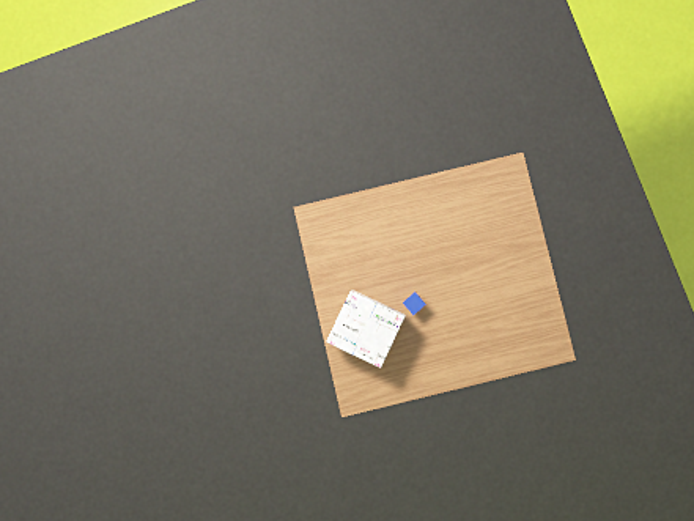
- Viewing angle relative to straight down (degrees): 5
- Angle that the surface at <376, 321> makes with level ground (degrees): 0
